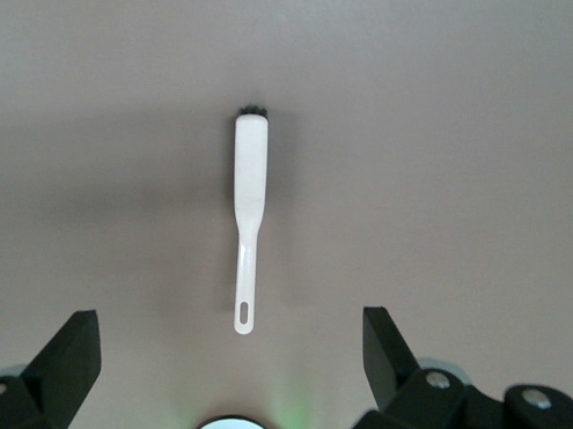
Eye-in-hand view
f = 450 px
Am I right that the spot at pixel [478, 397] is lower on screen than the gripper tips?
yep
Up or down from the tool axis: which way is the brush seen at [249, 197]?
down
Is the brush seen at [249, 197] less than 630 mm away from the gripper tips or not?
yep
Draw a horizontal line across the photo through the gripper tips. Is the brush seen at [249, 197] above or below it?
above
